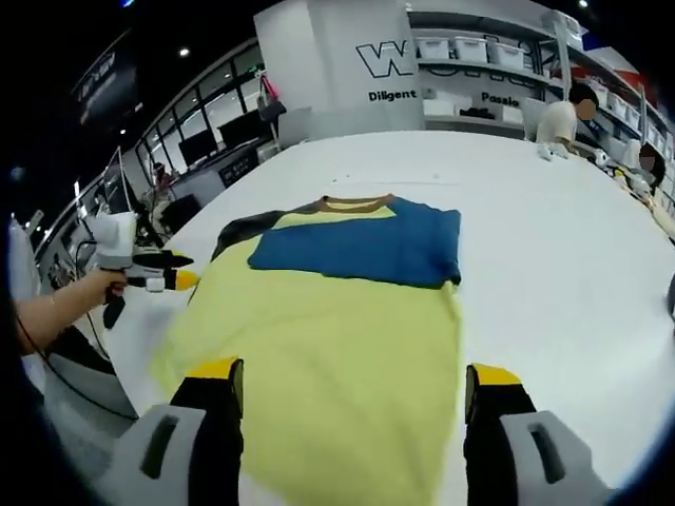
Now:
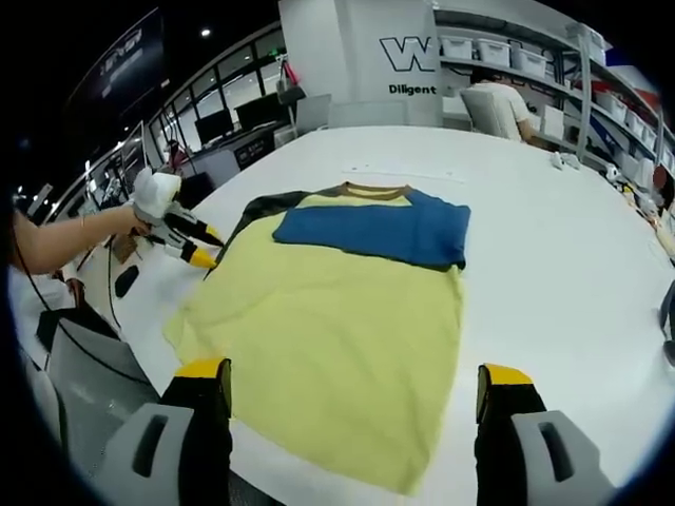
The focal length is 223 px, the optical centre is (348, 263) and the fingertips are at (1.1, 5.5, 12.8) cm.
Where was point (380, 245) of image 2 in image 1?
[361, 264]
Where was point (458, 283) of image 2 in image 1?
[453, 301]
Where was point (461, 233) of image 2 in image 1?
[452, 242]
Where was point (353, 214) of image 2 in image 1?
[332, 231]
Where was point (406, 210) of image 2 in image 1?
[389, 221]
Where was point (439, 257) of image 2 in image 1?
[429, 273]
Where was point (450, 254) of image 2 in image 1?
[443, 269]
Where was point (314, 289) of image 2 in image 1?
[292, 320]
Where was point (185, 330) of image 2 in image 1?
[166, 369]
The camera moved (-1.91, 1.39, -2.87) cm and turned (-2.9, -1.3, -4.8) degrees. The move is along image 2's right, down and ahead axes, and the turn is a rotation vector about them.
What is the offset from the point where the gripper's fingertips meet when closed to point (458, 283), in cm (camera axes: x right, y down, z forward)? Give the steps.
Same point in image 1: (453, 301)
Lens distortion: too large to triangulate
Depth by eye ≈ 22.8 cm
Right of the camera ≈ 12.3 cm
Down from the camera ≈ 2.2 cm
From the fingertips = (right, down, depth) − fingertips = (12.3, 2.2, 22.8) − (1.1, 5.5, 12.8) = (11.2, -3.3, 10.0) cm
Between the fingers? no
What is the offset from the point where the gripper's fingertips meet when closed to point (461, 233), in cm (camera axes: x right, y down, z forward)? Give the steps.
Same point in image 1: (452, 242)
Lens distortion: small
With the camera's turn undone = (452, 242) rotated by (2.9, 1.3, 4.8) degrees = (461, 239)
Disparity in y = 239 − 233 = 6 px, too small to triangulate
Depth by eye ≈ 27.5 cm
Right of the camera ≈ 15.4 cm
Down from the camera ≈ -4.1 cm
From the fingertips = (right, down, depth) − fingertips = (15.4, -4.1, 27.5) − (1.1, 5.5, 12.8) = (14.3, -9.6, 14.7) cm
Between the fingers? no
